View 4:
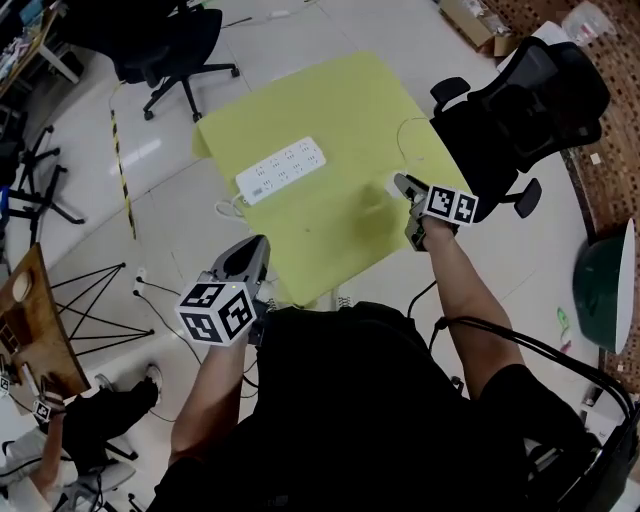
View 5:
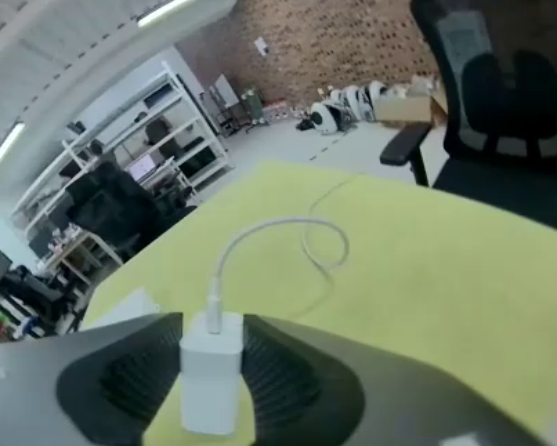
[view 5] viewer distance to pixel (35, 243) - 1.80 m
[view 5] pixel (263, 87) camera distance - 3.86 m
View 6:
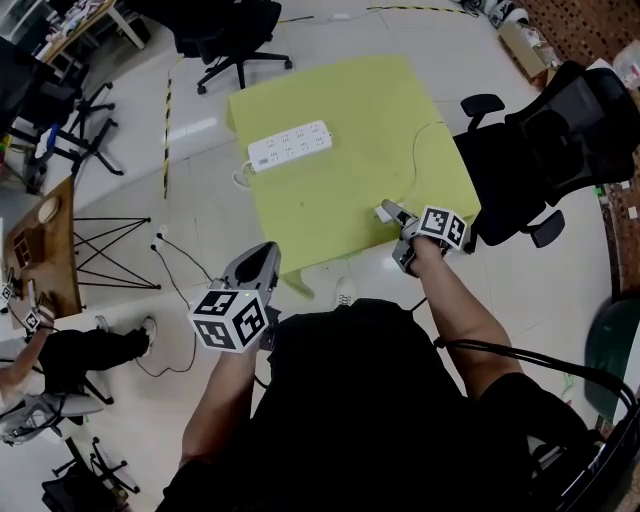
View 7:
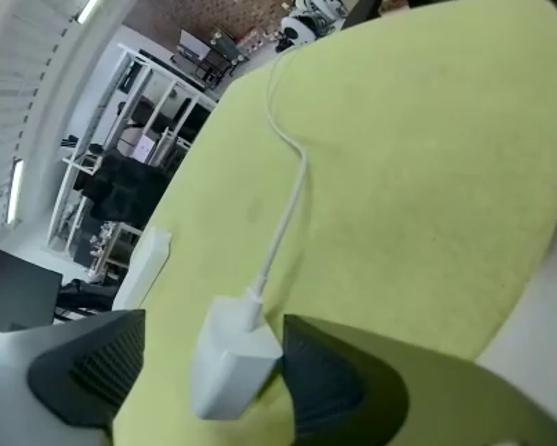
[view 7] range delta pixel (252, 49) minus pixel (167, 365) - 3.08 m
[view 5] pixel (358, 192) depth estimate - 0.29 m
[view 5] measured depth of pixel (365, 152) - 1.83 m
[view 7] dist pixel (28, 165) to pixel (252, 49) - 4.70 m
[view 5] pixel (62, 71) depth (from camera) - 1.50 m
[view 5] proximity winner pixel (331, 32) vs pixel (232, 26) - Pixel (331, 32)
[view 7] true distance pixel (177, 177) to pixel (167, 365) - 0.44 m
